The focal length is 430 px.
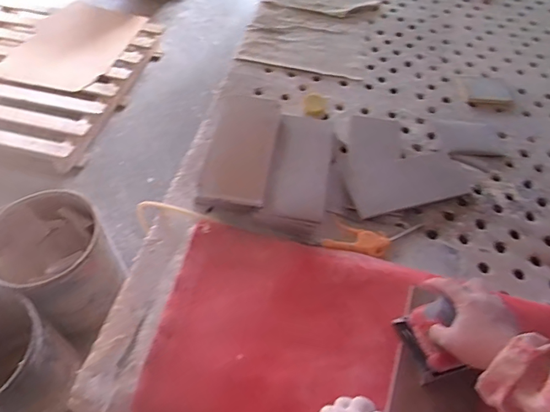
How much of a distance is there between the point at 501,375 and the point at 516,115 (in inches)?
33.38

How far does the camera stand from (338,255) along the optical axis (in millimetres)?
798

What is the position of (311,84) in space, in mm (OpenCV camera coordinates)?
(96, -322, 1139)

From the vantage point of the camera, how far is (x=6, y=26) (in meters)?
2.262

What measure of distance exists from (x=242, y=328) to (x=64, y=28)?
210.9 centimetres

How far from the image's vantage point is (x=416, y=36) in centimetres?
131.8

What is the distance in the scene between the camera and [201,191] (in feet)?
2.774

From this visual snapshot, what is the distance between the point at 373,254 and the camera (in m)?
0.827

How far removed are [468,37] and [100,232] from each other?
1.282 m

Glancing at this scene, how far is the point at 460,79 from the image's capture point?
1191 mm

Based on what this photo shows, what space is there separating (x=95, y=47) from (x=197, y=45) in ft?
1.729

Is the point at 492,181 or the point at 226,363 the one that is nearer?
the point at 226,363

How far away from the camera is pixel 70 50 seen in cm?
215.0

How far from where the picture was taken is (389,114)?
109.7cm

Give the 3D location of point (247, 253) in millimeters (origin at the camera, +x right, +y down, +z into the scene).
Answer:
(-48, 84, 763)

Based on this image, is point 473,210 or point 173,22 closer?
point 473,210

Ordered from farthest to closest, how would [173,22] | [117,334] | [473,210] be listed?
1. [173,22]
2. [473,210]
3. [117,334]

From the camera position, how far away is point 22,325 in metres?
1.246

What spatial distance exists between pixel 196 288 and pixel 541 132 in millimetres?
932

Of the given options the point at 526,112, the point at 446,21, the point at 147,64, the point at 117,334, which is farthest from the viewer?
the point at 147,64

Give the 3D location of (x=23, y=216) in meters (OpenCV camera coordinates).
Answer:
(-0.761, 0.033, 1.301)

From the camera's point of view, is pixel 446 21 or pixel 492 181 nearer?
pixel 492 181

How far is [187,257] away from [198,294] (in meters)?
0.076
